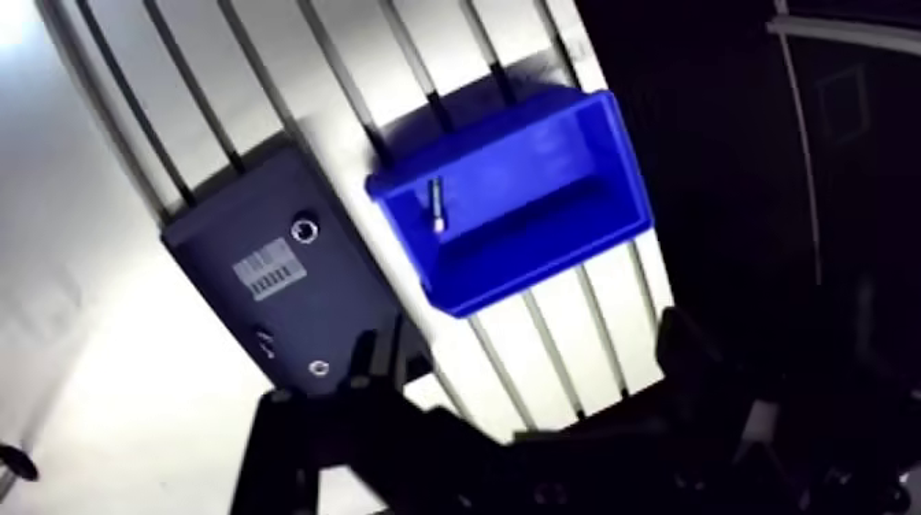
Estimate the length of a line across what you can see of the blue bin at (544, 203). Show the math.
Real size ≈ 17.0 cm
Edge pixels: (405, 249), (629, 144)
Size in pixels = √((629 - 405)² + (249 - 144)²) = 247 px
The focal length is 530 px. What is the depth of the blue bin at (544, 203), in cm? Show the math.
Distance from the camera = focal length · real size / size in pixels = 530 · 17.0 / 247 = 36.5 cm
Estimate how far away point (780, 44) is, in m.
1.286
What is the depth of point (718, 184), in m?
1.454
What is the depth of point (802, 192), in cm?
150.8
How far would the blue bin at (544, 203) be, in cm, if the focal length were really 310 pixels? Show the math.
Distance from the camera = focal length · real size / size in pixels = 310 · 17.0 / 247 = 21.3 cm
